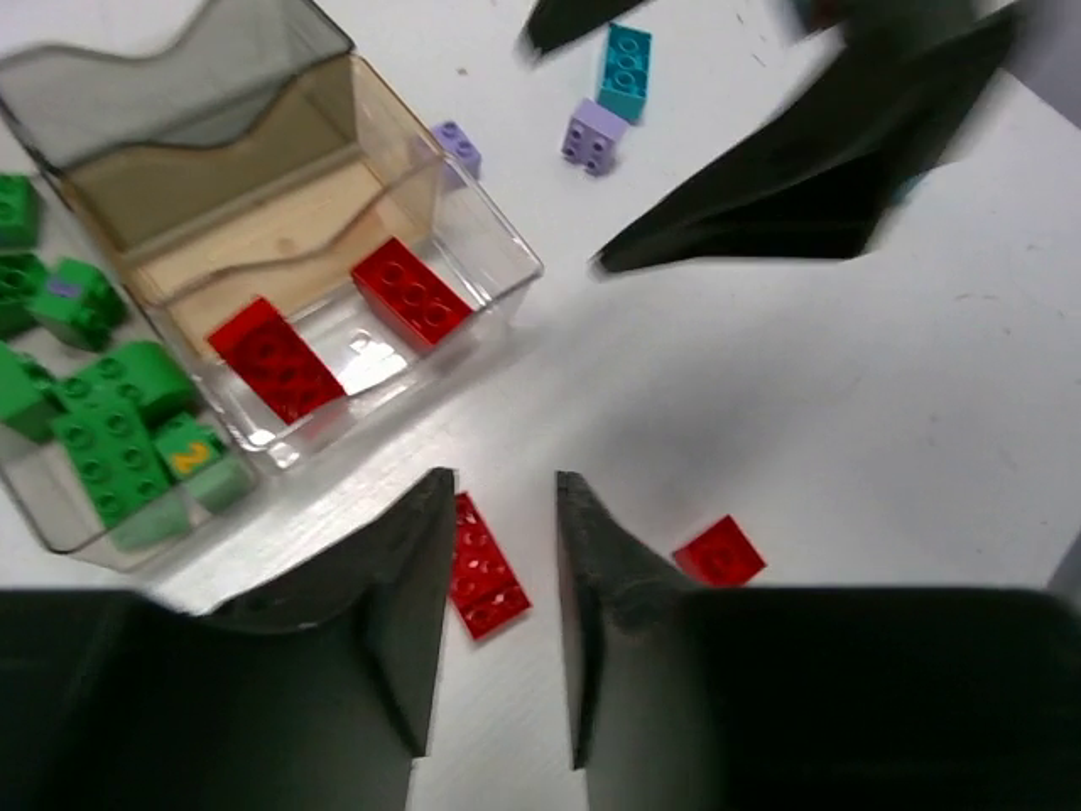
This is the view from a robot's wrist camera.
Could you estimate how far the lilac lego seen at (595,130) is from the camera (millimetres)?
Its depth is about 404 mm.
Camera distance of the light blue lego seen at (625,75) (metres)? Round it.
I'd estimate 0.44 m.
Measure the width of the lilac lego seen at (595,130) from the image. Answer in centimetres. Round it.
About 3 cm, judging by the image.
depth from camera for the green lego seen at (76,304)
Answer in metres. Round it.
0.31 m.
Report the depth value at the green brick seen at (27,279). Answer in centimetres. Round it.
Somewhere near 33 cm.
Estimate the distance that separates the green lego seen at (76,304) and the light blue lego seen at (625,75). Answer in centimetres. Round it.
Best guess: 35 cm.
